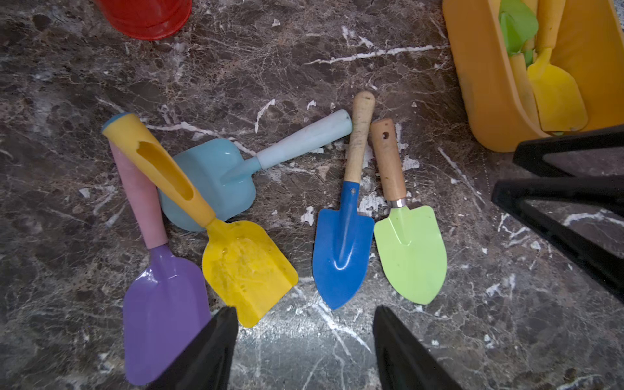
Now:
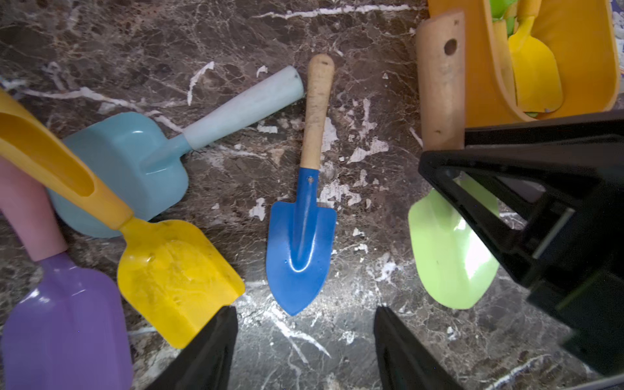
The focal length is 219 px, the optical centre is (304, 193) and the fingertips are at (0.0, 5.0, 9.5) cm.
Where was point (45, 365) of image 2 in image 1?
[151, 331]
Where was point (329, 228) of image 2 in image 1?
[367, 234]
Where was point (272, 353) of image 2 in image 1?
[320, 343]
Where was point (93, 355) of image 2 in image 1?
[184, 326]
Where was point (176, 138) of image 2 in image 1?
[250, 159]
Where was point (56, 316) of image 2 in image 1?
[157, 294]
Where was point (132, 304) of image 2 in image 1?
[213, 288]
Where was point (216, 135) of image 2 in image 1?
[282, 159]
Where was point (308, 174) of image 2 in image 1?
[351, 187]
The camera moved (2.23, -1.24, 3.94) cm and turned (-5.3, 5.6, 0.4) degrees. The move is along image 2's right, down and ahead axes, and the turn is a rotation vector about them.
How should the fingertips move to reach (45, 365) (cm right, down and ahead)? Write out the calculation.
In image 1: (151, 331)
Lens distortion: small
With the camera's turn undone = (151, 331) rotated by (5.3, -5.6, -0.4) degrees = (127, 314)
Disparity in x = 127 - 45 = 82 px
Pixels from centre = 127 - 304 = -177 px
Depth = (focal length · move right - pixels from centre · move ahead) / disparity = (219 · 2.23 - (-177) · 3.94) / 82 = (488.37 - (-697.38)) / 82 = 1185.75 / 82 = 14.5 cm
Right of the camera ≈ -17.2 cm
Down from the camera ≈ 10.8 cm
From the fingertips = (right, down, depth) - fingertips = (-17.2, 10.8, 14.5) - (0.0, 5.0, 9.5) = (-17.2, 5.8, 5.0) cm
Would the fingertips close on that exact spot? no
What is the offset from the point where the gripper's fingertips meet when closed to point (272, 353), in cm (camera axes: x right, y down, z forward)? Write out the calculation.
In image 1: (320, 343)
Lens distortion: small
With the camera's turn undone = (320, 343) rotated by (5.3, -5.6, -0.4) degrees = (299, 315)
Disparity in y = 315 - 353 = -38 px
Pixels from centre = 315 - 193 = 122 px
Depth = (focal length · move down - pixels from centre · move ahead) / disparity = (219 · (-1.24) - 122 · 3.94) / (-38) = (-271.56 - 480.68) / (-38) = -752.24 / (-38) = 19.8 cm
Right of the camera ≈ -2.9 cm
Down from the camera ≈ 13.6 cm
From the fingertips = (right, down, depth) - fingertips = (-2.9, 13.6, 19.8) - (0.0, 5.0, 9.5) = (-2.9, 8.6, 10.3) cm
Would the fingertips close on that exact spot? no
